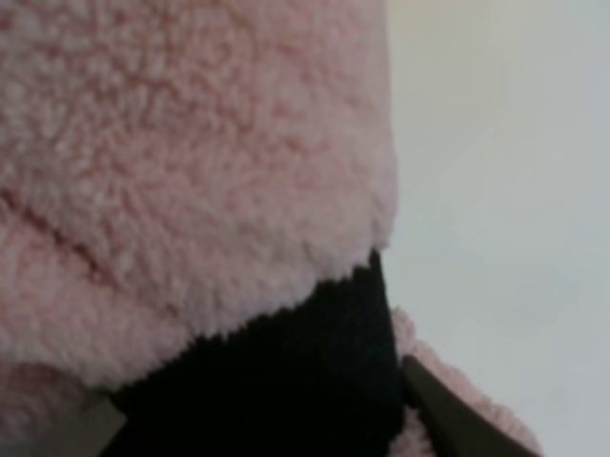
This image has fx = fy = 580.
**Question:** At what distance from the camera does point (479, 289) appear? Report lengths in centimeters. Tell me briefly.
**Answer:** About 20.1 centimetres from the camera.

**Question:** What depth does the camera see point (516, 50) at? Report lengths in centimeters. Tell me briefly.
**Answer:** That's 21.6 centimetres.

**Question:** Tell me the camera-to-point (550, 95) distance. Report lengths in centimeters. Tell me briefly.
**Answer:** Estimated at 22.6 centimetres.

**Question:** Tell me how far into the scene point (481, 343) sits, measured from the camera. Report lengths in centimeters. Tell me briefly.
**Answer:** Around 20.0 centimetres.

